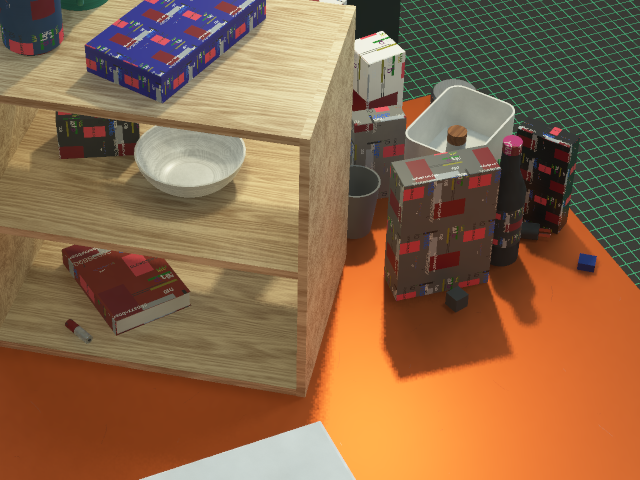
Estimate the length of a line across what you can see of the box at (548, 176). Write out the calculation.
Actual span: about 8.2 cm
Edge pixels: (521, 172), (572, 180)
Span in pixels = sqrt((572 - 521)^2 + (180 - 172)^2) = 52 px
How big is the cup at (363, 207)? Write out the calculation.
Actual span: about 11.2 cm
Edge pixels: (362, 236), (365, 167)
Span in pixels = sqrt((365 - 362)^2 + (236 - 167)^2) = 69 px
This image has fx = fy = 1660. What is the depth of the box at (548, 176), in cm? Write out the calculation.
Distance from the camera = focal length * actual span / span in pixels = 1660 * 8.2 / 52 = 261.8 cm
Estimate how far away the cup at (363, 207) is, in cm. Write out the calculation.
Distance from the camera = focal length * actual span / span in pixels = 1660 * 11.2 / 69 = 269.4 cm
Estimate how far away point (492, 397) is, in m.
2.442
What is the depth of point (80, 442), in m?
2.362
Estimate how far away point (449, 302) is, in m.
2.576
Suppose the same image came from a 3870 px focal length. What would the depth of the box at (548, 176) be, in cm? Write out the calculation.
Distance from the camera = focal length * actual span / span in pixels = 3870 * 8.2 / 52 = 610.3 cm
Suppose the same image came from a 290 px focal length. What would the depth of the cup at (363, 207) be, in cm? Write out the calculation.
Distance from the camera = focal length * actual span / span in pixels = 290 * 11.2 / 69 = 47.1 cm
